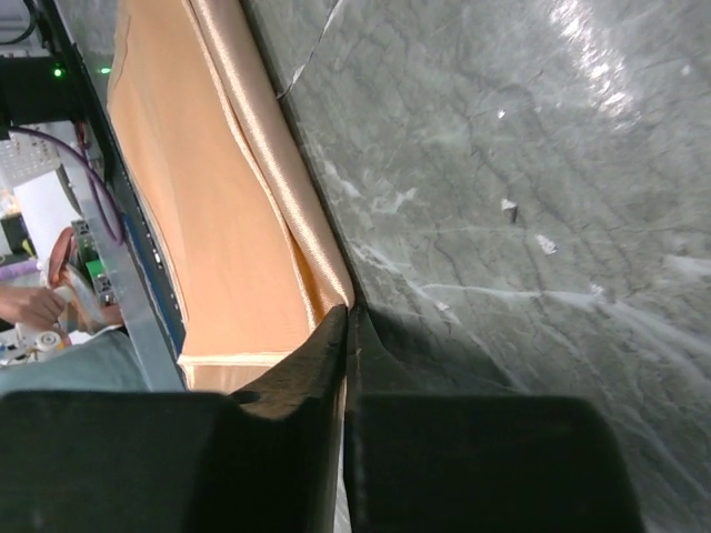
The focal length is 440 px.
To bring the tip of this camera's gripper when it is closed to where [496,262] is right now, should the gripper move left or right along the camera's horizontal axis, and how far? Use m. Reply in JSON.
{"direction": "right", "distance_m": 0.035}

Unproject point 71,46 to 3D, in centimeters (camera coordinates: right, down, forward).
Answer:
(-28.6, -21.3, 42.2)

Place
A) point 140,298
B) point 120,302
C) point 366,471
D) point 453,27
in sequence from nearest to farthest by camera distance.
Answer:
point 366,471
point 453,27
point 140,298
point 120,302

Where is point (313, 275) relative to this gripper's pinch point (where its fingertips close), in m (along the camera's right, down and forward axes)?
(-0.013, -0.014, 0.012)

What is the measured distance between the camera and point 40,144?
87.8 cm

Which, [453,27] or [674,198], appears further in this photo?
[453,27]

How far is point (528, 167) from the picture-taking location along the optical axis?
0.282 ft

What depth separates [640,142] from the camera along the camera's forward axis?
0.07 m

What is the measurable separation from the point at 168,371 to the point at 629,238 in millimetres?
576

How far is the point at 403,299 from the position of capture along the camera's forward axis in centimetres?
13.0

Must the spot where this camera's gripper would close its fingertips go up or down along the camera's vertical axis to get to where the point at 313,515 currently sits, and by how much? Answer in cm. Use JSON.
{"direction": "down", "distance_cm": 2.4}

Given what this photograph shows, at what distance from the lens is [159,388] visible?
2.281 feet

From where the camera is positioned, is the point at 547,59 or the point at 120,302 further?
the point at 120,302

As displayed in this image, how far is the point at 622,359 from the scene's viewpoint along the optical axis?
8.2 centimetres

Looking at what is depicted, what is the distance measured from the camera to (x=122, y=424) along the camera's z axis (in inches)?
1.28

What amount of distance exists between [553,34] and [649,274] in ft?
0.15

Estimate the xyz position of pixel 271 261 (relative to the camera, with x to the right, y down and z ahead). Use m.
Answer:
(-0.040, -0.001, 0.190)

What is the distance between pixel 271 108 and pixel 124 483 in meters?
0.14

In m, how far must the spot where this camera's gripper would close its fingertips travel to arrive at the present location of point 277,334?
0.07

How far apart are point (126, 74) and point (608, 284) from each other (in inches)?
12.47

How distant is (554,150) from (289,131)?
0.10 metres

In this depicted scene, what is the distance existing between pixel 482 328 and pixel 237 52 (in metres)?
0.12

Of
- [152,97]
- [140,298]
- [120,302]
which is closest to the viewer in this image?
[152,97]

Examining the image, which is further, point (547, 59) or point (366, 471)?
point (547, 59)

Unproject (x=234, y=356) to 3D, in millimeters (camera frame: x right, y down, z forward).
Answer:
(-77, 55, 259)

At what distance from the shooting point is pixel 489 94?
0.289 ft

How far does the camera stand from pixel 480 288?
0.10 m
